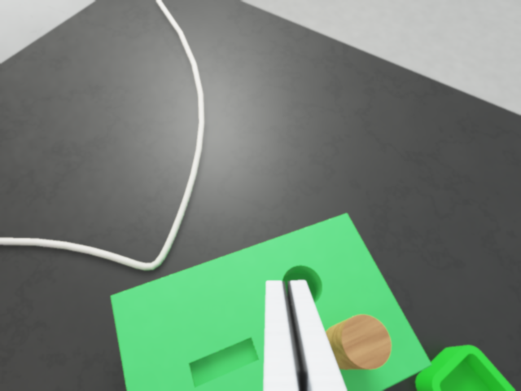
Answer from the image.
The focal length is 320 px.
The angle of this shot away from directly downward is 29 deg.
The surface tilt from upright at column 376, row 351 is 90 deg.
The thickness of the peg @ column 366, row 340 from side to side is 2 cm.
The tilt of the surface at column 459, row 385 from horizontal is 0 deg.
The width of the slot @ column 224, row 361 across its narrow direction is 1 cm.
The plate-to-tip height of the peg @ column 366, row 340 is 4 cm.
